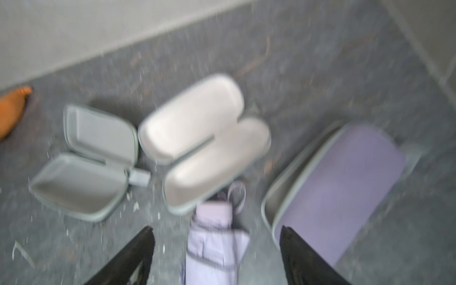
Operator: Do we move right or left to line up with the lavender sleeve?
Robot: Left
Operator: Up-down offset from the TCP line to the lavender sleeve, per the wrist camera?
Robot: Down: 12.1 centimetres
